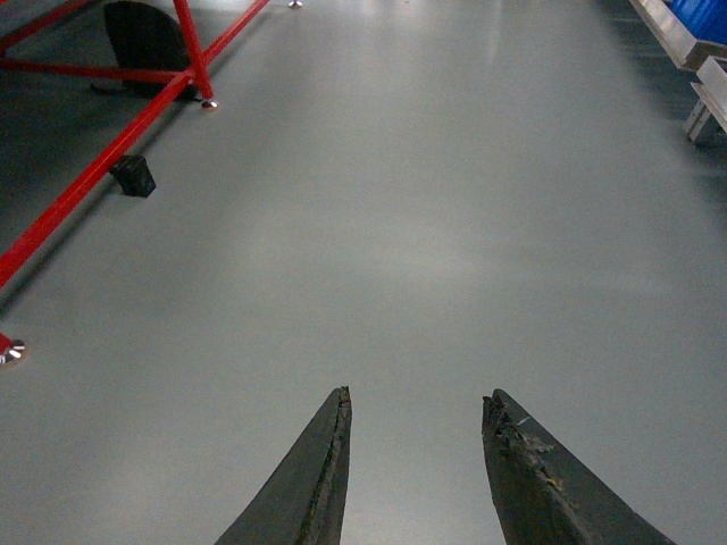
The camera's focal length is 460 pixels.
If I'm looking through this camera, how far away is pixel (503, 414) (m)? Approx. 0.084 metres.
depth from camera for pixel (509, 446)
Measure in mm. Approx. 81 millimetres.
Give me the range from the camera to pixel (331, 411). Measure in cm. Approx. 9.2 centimetres.
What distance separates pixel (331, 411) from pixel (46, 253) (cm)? Approx. 176.3 centimetres.
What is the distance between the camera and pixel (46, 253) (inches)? Approx. 58.7 inches.
